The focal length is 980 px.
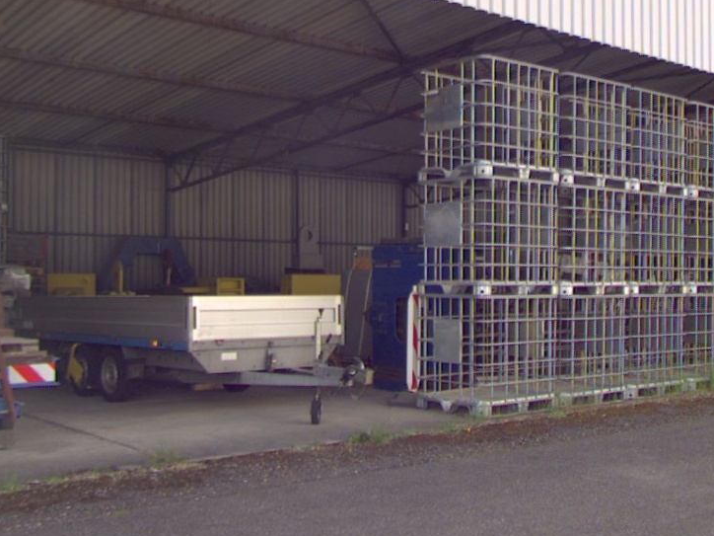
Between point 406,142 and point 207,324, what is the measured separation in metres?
15.4

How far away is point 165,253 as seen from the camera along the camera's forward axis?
20.1 m

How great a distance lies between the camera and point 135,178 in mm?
22835

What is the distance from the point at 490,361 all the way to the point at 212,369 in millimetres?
3659

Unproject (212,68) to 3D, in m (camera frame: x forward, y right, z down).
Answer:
(16.96, -2.49, -3.32)

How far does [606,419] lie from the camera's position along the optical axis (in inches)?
379

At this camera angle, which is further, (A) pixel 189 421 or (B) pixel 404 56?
(B) pixel 404 56

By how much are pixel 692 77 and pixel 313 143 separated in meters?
8.60

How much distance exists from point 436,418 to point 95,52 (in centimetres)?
947

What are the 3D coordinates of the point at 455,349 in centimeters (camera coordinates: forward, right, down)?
(980, 99, 78)

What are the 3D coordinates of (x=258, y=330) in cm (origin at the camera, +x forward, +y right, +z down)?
(965, -96, 59)

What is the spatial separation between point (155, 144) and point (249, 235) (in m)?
3.51

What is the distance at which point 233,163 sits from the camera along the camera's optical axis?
24.4m

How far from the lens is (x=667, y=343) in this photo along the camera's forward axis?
38.9 ft

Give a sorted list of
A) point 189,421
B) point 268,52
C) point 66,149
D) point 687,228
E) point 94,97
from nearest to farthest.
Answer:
1. point 189,421
2. point 687,228
3. point 268,52
4. point 94,97
5. point 66,149

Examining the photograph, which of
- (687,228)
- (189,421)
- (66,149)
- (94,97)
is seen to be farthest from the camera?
(66,149)

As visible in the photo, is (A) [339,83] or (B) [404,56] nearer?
(B) [404,56]

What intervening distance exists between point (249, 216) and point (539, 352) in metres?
15.5

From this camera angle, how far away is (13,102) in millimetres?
18101

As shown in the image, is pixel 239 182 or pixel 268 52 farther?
pixel 239 182

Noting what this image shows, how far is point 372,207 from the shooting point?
27322 millimetres

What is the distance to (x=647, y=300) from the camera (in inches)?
481

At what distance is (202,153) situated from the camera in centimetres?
2382
